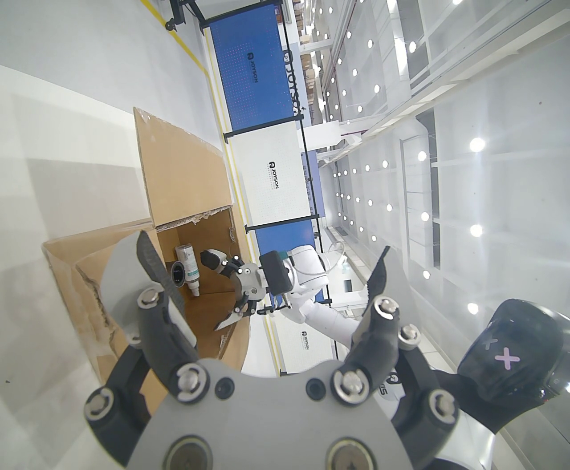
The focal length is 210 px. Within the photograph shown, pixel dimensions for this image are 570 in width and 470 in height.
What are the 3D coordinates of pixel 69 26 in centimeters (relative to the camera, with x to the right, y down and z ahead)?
(-99.8, -104.7, 88.6)

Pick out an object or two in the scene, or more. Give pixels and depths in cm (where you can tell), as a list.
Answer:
- white panel [271,177]: 310.4 cm
- black rounded housing [507,355]
- bottle [187,261]: 48.7 cm
- blue panel [248,76]: 279.4 cm
- box [187,177]: 28.3 cm

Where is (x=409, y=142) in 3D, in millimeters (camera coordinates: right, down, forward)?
(3282, -2308, 4976)

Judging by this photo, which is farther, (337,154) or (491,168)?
(337,154)

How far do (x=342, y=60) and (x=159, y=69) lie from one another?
6.651 metres

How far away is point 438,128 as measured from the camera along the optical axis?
13.726 ft

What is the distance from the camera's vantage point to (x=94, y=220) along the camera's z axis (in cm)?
31.6

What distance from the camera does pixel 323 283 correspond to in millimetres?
468

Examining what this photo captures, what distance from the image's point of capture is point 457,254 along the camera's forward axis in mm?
4275

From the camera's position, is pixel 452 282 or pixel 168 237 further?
pixel 452 282

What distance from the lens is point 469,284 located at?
13.438 ft

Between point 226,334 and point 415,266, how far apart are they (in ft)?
20.819

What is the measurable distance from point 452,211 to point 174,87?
5.210 metres

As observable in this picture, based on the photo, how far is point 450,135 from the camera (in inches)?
156.33

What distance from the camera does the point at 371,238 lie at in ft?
23.215

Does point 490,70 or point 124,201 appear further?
point 490,70

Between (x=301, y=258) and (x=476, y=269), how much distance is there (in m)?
5.222

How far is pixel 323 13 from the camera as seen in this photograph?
557.0 centimetres
